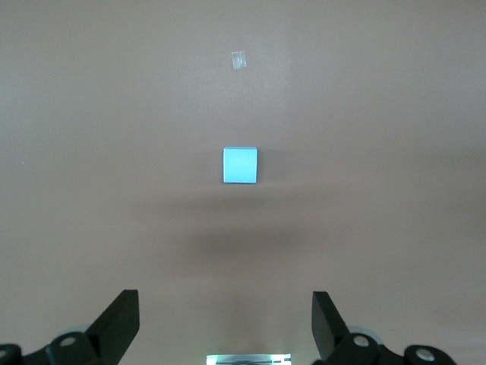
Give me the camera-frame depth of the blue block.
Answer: From the viewpoint of this photo, the blue block is 53 cm away.
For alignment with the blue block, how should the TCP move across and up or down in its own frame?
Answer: To point right at the blue block, I need to shift 0 cm to the right and 8 cm up.
